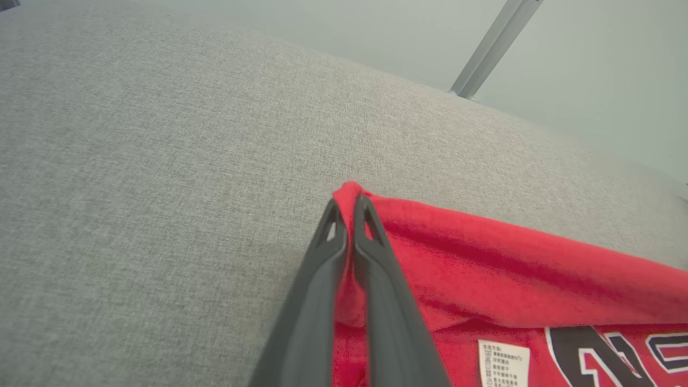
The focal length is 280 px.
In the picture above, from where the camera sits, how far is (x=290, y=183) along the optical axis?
17.3cm

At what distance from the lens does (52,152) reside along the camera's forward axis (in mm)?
142

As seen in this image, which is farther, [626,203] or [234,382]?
[626,203]

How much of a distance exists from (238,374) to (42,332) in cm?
7.6

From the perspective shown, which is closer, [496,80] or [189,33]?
[189,33]

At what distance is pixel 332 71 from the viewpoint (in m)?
0.29

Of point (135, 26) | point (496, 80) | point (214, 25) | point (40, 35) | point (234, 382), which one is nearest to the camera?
point (234, 382)

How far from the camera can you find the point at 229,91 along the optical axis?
21.2cm

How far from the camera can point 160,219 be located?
0.14 meters

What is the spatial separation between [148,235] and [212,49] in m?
0.19

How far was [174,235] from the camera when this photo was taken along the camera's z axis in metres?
0.13

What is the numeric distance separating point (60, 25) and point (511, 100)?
2.719 feet

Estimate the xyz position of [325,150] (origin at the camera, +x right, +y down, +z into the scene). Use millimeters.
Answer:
(-13, -32, 200)

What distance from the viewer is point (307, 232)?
15.5 cm

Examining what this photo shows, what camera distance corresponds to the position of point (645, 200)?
32.4 centimetres

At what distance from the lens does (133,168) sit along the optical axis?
0.15 metres

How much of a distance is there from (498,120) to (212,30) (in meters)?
0.33

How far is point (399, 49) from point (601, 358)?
2.001ft

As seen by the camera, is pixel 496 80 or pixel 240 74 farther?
pixel 496 80

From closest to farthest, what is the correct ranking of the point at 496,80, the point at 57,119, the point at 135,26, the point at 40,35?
the point at 57,119
the point at 40,35
the point at 135,26
the point at 496,80

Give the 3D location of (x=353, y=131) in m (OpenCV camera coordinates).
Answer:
(0.008, -0.051, 0.225)

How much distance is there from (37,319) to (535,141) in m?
0.43

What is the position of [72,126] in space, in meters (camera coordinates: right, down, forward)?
(-0.159, -0.039, 0.156)
